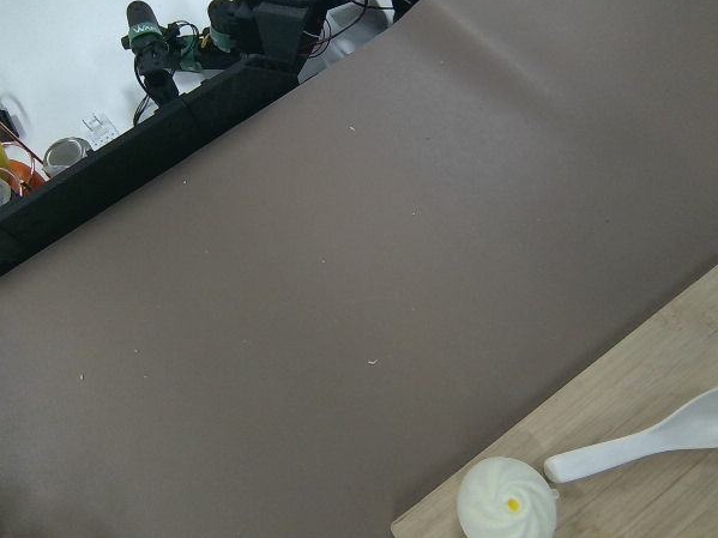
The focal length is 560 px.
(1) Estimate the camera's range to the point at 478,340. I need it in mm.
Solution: approx. 421 millimeters
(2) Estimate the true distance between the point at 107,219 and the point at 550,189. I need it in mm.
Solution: approx. 389 millimeters
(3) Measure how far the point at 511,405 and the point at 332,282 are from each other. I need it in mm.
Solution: approx. 165 millimeters
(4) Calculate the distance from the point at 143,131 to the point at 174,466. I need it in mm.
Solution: approx. 275 millimeters
